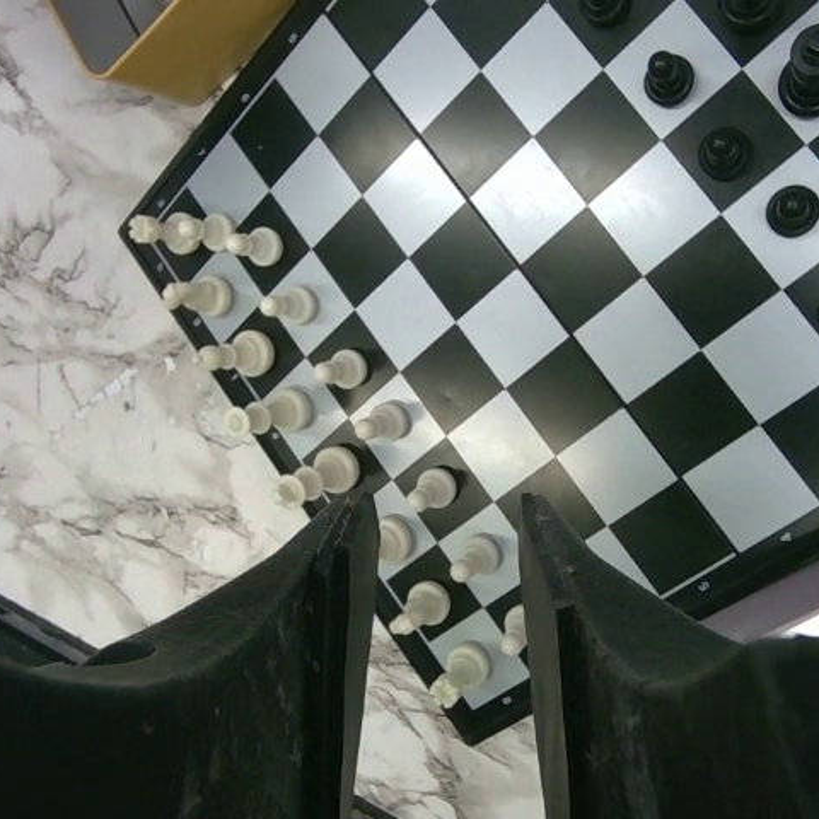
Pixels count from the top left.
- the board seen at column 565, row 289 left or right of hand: Right.
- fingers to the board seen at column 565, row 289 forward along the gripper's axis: 123 mm.
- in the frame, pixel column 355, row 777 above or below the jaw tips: Below.
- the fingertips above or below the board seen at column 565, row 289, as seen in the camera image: Below.
